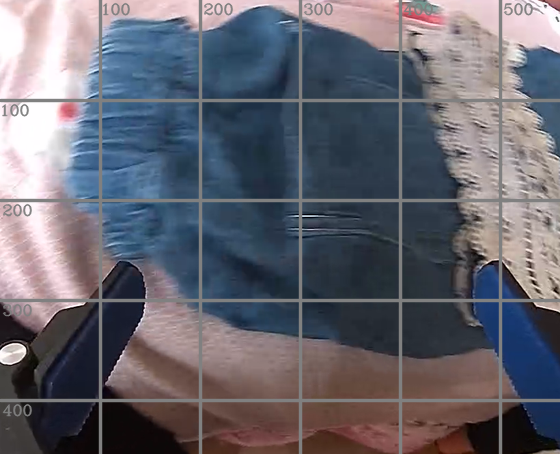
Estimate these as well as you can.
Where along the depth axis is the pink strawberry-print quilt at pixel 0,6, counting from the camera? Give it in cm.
20.3 centimetres
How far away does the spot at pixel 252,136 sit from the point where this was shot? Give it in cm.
17.0 centimetres
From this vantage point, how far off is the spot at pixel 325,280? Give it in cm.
16.2 centimetres
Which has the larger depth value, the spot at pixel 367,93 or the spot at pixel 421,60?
the spot at pixel 421,60
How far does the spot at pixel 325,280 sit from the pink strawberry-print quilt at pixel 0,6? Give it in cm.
26.0 centimetres
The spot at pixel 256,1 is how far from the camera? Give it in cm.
26.4 centimetres
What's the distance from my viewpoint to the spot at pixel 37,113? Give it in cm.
17.9 centimetres
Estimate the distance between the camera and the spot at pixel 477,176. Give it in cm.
20.5 centimetres
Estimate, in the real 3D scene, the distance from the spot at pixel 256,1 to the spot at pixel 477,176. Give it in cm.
19.0 centimetres
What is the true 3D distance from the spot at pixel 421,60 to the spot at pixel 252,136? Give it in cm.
13.6 centimetres
